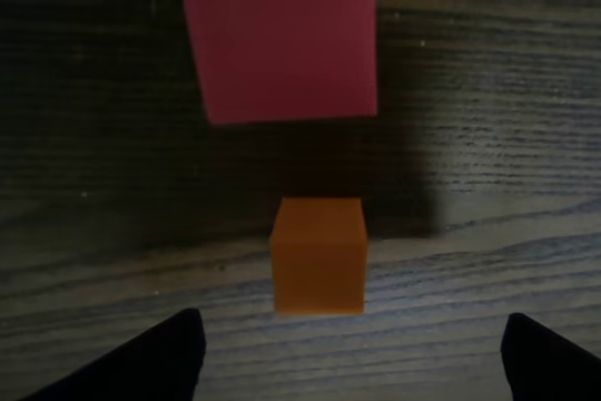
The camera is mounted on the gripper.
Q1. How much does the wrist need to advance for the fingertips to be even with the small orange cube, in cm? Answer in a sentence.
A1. Counting only the direction the gripper points, the small orange cube is ahead of the jaw tips by 1.0cm.

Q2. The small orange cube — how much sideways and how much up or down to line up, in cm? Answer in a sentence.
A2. To face the small orange cube head-on, the hand should translate 0.8cm left and 2.4cm up.

